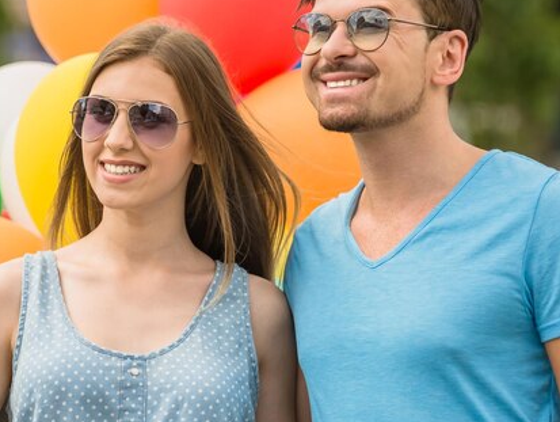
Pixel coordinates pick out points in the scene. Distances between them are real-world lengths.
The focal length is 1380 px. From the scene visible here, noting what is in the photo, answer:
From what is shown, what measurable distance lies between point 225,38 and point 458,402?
148 cm

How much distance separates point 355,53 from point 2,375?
0.94m

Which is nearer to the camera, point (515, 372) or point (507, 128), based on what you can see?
point (515, 372)

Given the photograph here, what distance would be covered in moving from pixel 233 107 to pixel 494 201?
2.06 ft

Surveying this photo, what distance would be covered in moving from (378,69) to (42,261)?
0.78 meters

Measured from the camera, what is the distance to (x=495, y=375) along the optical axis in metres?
2.58

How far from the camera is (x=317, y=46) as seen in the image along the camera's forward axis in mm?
2828

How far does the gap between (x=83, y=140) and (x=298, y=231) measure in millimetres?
515

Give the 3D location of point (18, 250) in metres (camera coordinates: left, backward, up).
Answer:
(0.67, -3.53, -0.10)

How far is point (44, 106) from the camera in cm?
355

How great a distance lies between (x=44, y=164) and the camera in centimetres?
357

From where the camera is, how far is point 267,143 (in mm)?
3526

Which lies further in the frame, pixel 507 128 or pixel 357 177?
pixel 507 128

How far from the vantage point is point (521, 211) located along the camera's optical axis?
8.54 ft

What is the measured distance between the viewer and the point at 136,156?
2791 mm

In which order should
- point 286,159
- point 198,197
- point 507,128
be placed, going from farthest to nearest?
point 507,128 > point 286,159 > point 198,197

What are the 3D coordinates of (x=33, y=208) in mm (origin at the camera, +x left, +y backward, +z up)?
(657, -3660, 7)

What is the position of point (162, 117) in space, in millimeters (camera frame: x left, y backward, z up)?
(240, -2800, 190)

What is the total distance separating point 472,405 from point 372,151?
1.84ft

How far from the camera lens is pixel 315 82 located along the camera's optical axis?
9.27ft

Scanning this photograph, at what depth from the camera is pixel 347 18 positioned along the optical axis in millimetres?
2771

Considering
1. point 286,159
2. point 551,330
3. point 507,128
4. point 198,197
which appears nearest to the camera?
point 551,330
